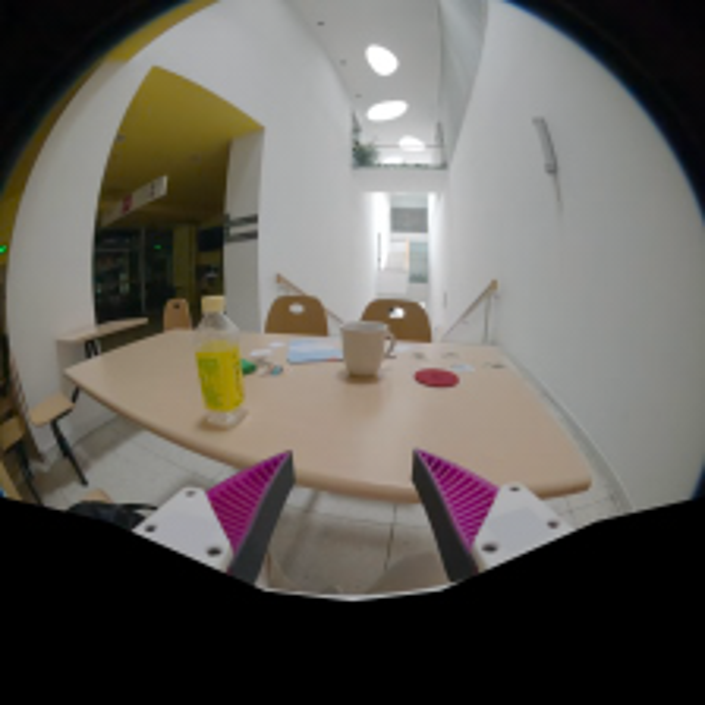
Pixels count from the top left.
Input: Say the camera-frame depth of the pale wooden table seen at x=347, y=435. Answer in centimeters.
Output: ~33.4 cm
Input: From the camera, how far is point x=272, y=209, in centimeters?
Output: ~364.3 cm
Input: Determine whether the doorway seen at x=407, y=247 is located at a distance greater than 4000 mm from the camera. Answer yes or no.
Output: yes
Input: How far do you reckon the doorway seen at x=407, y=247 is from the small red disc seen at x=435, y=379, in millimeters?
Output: ~8211 mm
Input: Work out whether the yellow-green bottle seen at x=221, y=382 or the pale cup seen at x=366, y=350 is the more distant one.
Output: the pale cup
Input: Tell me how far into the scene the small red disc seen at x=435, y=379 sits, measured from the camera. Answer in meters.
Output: ~0.513 m
